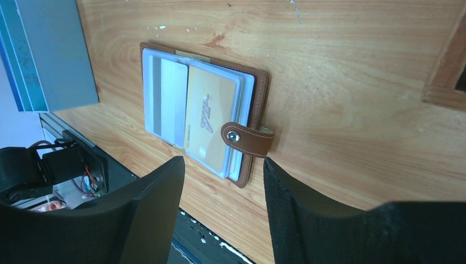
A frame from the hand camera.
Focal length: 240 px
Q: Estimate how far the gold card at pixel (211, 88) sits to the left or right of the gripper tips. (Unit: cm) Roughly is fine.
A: left 1 cm
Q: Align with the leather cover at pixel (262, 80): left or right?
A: right
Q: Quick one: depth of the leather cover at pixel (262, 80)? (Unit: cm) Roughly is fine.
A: 17 cm
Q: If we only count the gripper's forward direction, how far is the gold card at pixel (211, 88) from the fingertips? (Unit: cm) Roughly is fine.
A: 7 cm
